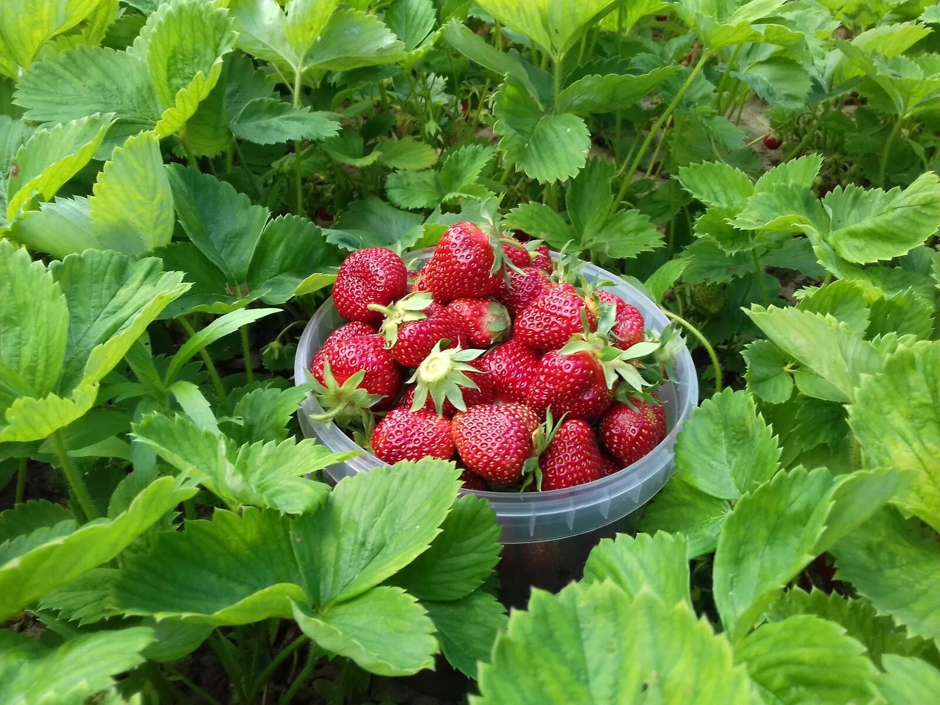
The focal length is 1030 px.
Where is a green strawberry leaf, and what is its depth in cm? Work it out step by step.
Location: (849, 620)
Edge pixels: (781, 597), (924, 648)
Apparent size = √((924 − 781)² + (648 − 597)²) = 152 px
Physical size ≈ 4.5 cm
Distance = focal length × physical size / apparent size = 1030 × 4.5 / 152 = 30.5 cm
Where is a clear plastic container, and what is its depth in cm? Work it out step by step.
Location: (554, 507)
Edge pixels: (300, 413), (658, 490)
Apparent size = √((658 − 300)² + (490 − 413)²) = 366 px
Physical size ≈ 13.2 cm
Distance = focal length × physical size / apparent size = 1030 × 13.2 / 366 = 37.1 cm
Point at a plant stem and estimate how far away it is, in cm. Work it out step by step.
Location: (653, 134)
Edge pixels: (607, 216), (707, 51)
Apparent size = √((707 − 607)² + (216 − 51)²) = 193 px
Physical size ≈ 9.6 cm
Distance = focal length × physical size / apparent size = 1030 × 9.6 / 193 = 51.2 cm
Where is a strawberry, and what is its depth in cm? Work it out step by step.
Location: (418, 327)
Edge pixels: (379, 331), (463, 324)
Apparent size = √((463 − 379)² + (331 − 324)²) = 84 px
Physical size ≈ 3.2 cm
Distance = focal length × physical size / apparent size = 1030 × 3.2 / 84 = 39.2 cm
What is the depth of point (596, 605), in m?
0.255
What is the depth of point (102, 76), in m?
0.435
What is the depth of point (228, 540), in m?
0.304
